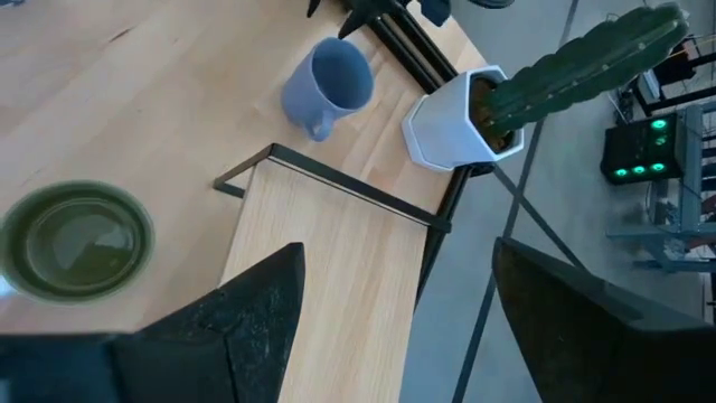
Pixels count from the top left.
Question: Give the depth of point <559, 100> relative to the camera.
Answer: Its depth is about 0.434 meters.

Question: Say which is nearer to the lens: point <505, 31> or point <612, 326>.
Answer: Point <612, 326> is closer to the camera.

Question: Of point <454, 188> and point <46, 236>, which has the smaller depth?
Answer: Point <46, 236> is nearer the lens.

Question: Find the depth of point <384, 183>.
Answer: 0.562 meters or so.

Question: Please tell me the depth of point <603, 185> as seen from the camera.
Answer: I'd estimate 3.388 meters.

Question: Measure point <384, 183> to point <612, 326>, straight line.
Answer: About 0.505 meters.

